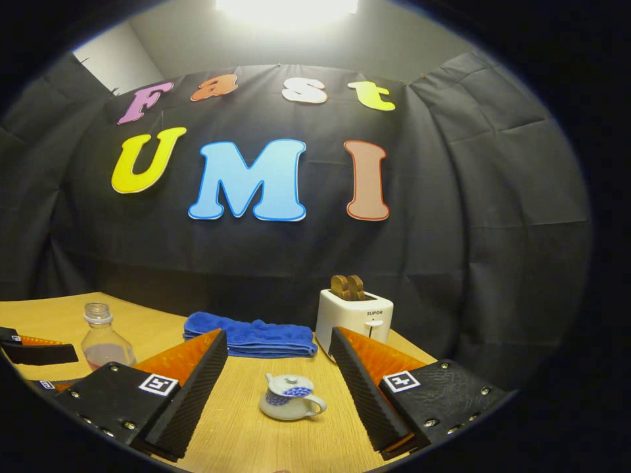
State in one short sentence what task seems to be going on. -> A gripper seems to be reaching toward a small teapot on the table, perhaps to pick it up.
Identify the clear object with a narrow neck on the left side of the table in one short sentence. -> It is a clear bottle with some liquid in it.
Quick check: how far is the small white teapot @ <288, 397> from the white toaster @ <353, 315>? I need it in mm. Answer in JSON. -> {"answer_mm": 221}
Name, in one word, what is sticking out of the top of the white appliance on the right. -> Bread
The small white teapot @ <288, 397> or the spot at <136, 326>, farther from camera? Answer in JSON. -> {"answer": "spot at <136, 326>"}
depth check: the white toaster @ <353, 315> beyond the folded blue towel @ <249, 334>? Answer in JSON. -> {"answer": false}
